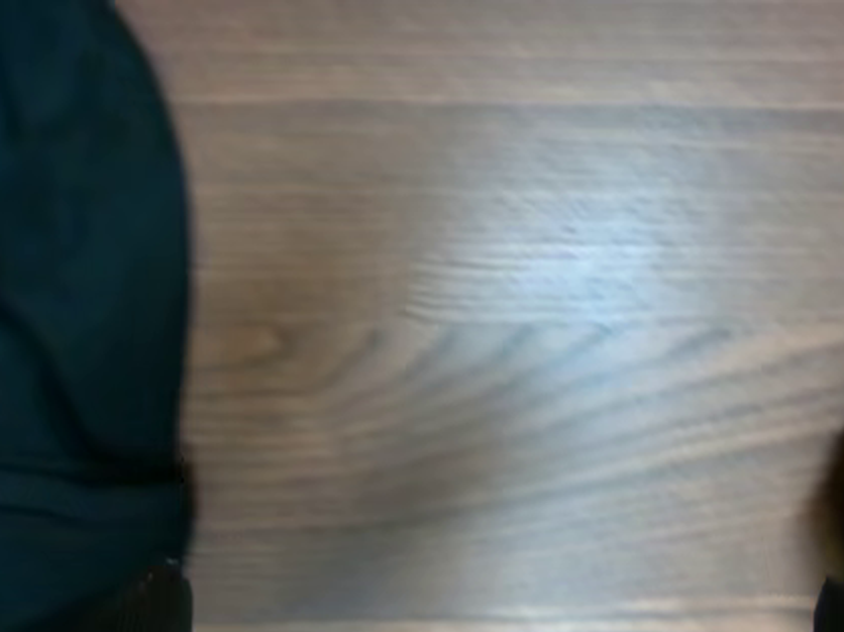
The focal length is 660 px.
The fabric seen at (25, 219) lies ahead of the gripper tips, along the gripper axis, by 6 inches.
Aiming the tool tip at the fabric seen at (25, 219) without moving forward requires 7 inches left and 1 inch up.
